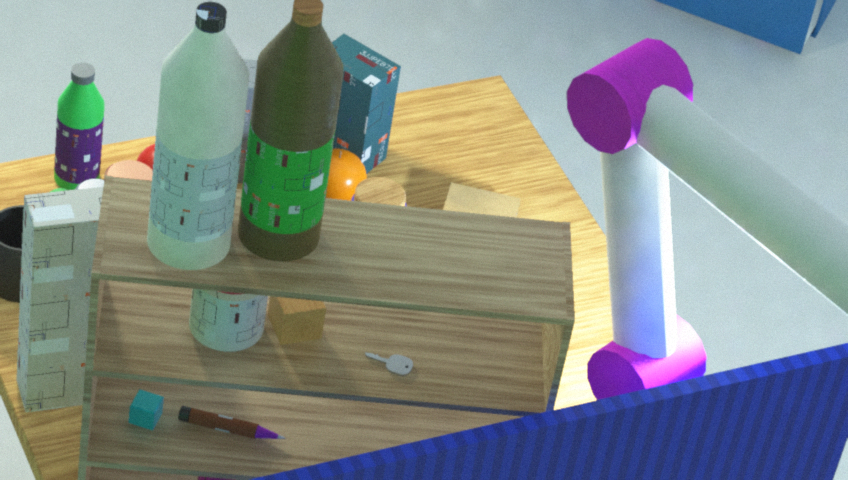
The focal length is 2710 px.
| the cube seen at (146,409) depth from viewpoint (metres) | 3.04 |
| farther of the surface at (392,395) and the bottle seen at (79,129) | bottle seen at (79,129) |
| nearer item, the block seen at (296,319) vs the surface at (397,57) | block seen at (296,319) |
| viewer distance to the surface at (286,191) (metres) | 2.80 |
